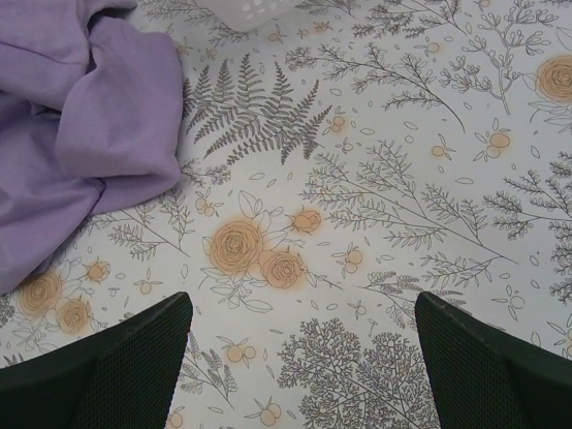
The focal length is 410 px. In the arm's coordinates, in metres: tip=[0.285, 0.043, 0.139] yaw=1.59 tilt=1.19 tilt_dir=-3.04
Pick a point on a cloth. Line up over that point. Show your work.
Cloth: pixel (80, 104)
Spot straight below the gripper: (342, 336)
Offset right in the picture: about -0.180 m
Offset up in the picture: about 0.159 m
Picture right, in the arm's axes = (cos(yaw), sin(yaw)) = (cos(1.59), sin(1.59)) = (-0.019, 1.000)
Picture up, in the arm's axes = (-sin(yaw), cos(yaw)) = (-1.000, -0.019)
Move = offset right * picture right + offset up * picture up = -0.180 * (-0.019, 1.000) + 0.159 * (-1.000, -0.019) = (-0.156, -0.183) m
Target = tip + move = (0.285, 0.043) + (-0.156, -0.183) = (0.129, -0.140) m
Length of the move = sqrt((-0.156)^2 + (-0.183)^2) = 0.240 m
Already lined up (within 0.02 m)? 0.240 >= 0.02, so no
